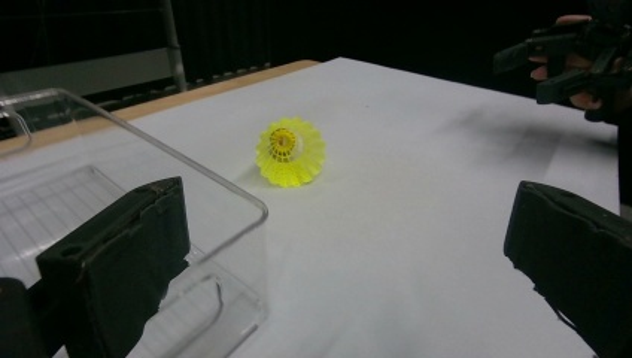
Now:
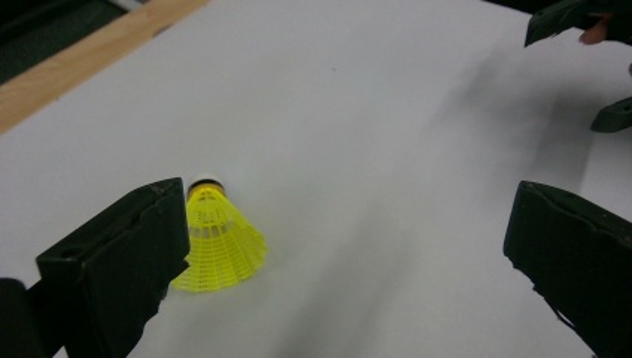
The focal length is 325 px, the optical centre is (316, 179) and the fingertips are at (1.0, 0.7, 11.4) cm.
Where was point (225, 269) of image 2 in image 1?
[291, 177]
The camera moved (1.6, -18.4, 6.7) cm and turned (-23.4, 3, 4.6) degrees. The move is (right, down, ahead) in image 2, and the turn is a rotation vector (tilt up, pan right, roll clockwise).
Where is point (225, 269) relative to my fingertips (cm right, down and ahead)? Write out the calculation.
Match in image 1: (291, 177)
Lens distortion: small
Corrected for the turn = (291, 177) rotated by (23.4, -3, -4.6) degrees = (265, 39)
Parallax in y = 39 − 269 = -230 px
Pixels from centre = 39 − 179 = -140 px
Depth = (focal length × move down − pixels from centre × move ahead) / parallax = (325 × (-18.4) − (-140) × 6.7) / (-230) = (-5980 − (-938)) / (-230) = -5042 / (-230) = 21.9 cm
Right of the camera = (x − centre x) × depth / focal length = (225 − 316) × 21.9 / 325 = -6.1 cm
Down from the camera = (y − centre y) × depth / focal length = (269 − 179) × 21.9 / 325 = 6.1 cm
Offset = (right, down, depth) − fingertips = (-6.1, 6.1, 21.9) − (1.0, 0.7, 11.4) = (-7.1, 5.4, 10.5) cm
Would closing now pinch that exact spot? no
